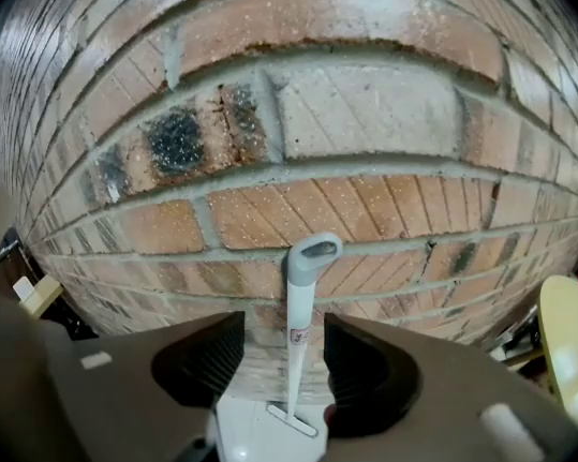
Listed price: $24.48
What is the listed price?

$24.48

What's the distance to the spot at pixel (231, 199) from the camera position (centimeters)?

10.7cm

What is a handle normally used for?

It is used for holding and moving a tool or other object by hand.

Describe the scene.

A wrist or gripper camera looks at a brick wall that appears curved through the wide lens. A white handle with a grey looped end stands upright in front of it, between two dark gripper fingers. Pale yellow objects are partly visible at the left and right edges.

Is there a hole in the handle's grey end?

Yes, there is.

